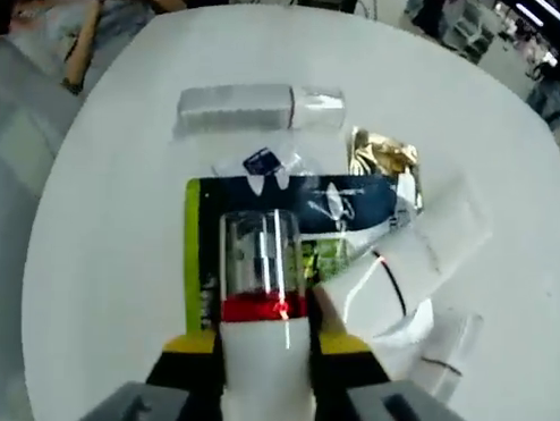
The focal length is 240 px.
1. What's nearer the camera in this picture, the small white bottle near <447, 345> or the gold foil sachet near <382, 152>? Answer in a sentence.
Weighing the small white bottle near <447, 345> against the gold foil sachet near <382, 152> for camera distance, the nearer is the small white bottle.
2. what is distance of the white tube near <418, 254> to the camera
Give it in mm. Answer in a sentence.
The z-distance from the camera to the white tube near <418, 254> is 116 mm.
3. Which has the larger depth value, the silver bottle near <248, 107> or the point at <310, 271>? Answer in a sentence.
Between the silver bottle near <248, 107> and the point at <310, 271>, the more distant from the lens is the silver bottle near <248, 107>.
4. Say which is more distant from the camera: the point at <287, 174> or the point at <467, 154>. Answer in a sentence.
Looking at the point at <287, 174> and the point at <467, 154>, the one further back is the point at <467, 154>.
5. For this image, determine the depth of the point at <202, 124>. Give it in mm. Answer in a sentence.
Measured from the camera, the point at <202, 124> is 162 mm away.
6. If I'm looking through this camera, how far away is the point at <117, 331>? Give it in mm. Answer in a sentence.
Relative to the camera, the point at <117, 331> sits at a depth of 110 mm.
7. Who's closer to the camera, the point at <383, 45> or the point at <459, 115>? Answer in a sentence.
When the point at <383, 45> and the point at <459, 115> are compared by distance to the camera, the closer is the point at <459, 115>.
